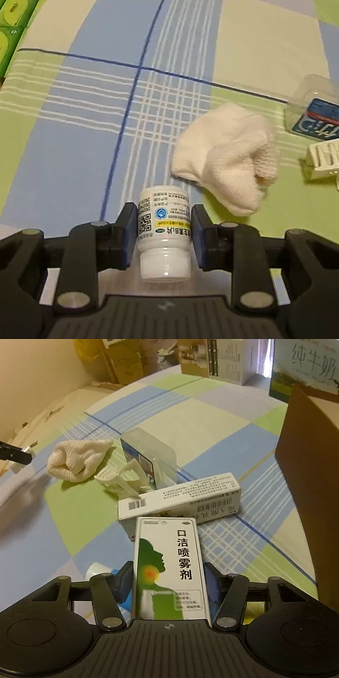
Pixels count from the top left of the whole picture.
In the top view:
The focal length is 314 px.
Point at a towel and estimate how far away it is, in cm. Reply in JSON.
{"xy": [229, 158], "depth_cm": 20.0}
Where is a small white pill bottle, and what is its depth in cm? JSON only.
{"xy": [163, 233], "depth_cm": 13.5}
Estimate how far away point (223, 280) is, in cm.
20.8
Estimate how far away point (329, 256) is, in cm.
8.0
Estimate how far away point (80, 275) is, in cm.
7.1
